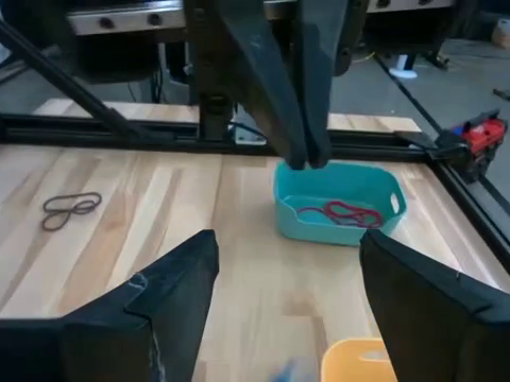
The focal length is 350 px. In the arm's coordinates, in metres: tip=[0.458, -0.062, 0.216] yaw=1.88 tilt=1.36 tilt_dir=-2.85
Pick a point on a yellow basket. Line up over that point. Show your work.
Yellow basket: at (356, 362)
Where the gripper would land: below the picture
Offset right in the picture ~ 0.076 m
Offset up in the picture ~ 0.068 m
Picture right, in the arm's axes = (cos(yaw), sin(yaw)) = (cos(1.88), sin(1.88)) = (-0.304, 0.953)
Picture up, in the arm's axes = (-sin(yaw), cos(yaw)) = (-0.953, -0.304)
Move = offset right * picture right + offset up * picture up = 0.076 * (-0.304, 0.953) + 0.068 * (-0.953, -0.304) = (-0.088, 0.052) m
Goal = tip + move = (0.458, -0.062) + (-0.088, 0.052) = (0.370, -0.010) m
Length of the move = sqrt((-0.088)**2 + 0.052**2) = 0.102 m
Lined up before moving (within 0.02 m)? 0.102 >= 0.02, so no
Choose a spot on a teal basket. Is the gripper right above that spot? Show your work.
Teal basket: at (359, 185)
Where the gripper would land: below the picture
Offset right in the picture ~ 0.135 m
Offset up in the picture ~ 0.314 m
Picture right, in the arm's axes = (cos(yaw), sin(yaw)) = (cos(1.88), sin(1.88)) = (-0.304, 0.953)
Picture up, in the arm's axes = (-sin(yaw), cos(yaw)) = (-0.953, -0.304)
Move = offset right * picture right + offset up * picture up = 0.135 * (-0.304, 0.953) + 0.314 * (-0.953, -0.304) = (-0.340, 0.033) m
Goal = tip + move = (0.458, -0.062) + (-0.340, 0.033) = (0.118, -0.029) m
Length of the move = sqrt((-0.340)**2 + 0.033**2) = 0.342 m
Lined up (within 0.02 m)? 0.342 >= 0.02, so no
